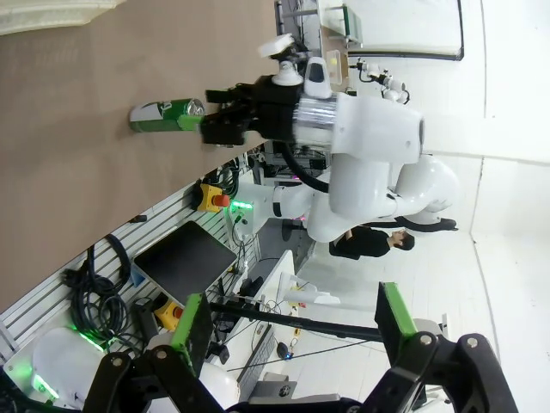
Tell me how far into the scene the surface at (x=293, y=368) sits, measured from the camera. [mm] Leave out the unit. 2715
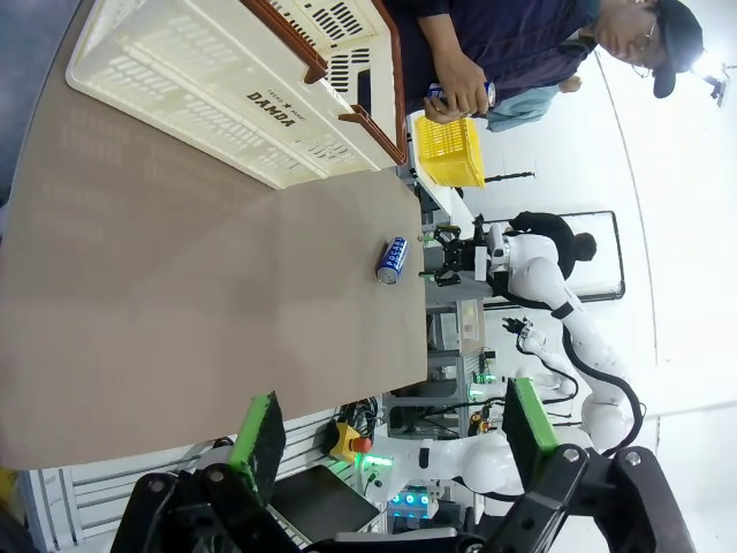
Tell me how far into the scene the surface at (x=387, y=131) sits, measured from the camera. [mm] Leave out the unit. 549
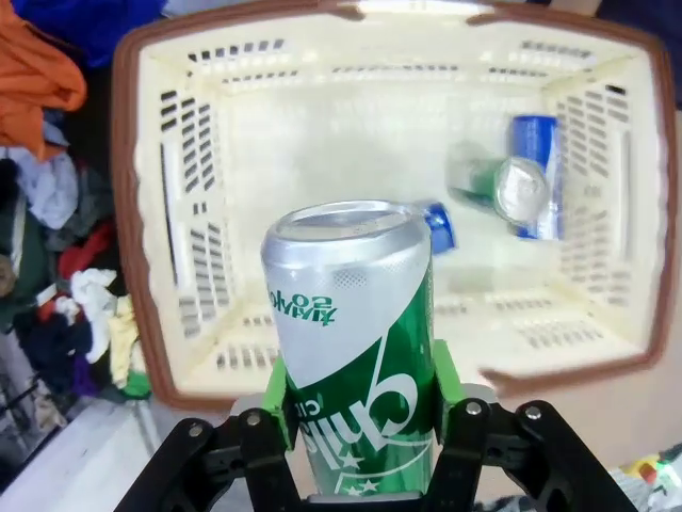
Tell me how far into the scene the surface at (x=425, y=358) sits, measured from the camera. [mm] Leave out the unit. 118
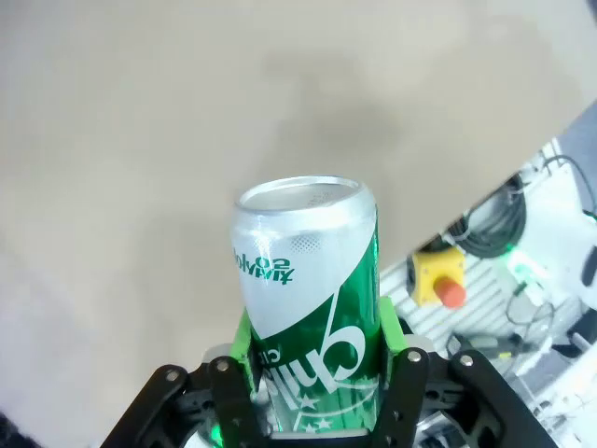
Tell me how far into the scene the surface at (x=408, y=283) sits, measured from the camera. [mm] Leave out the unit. 516
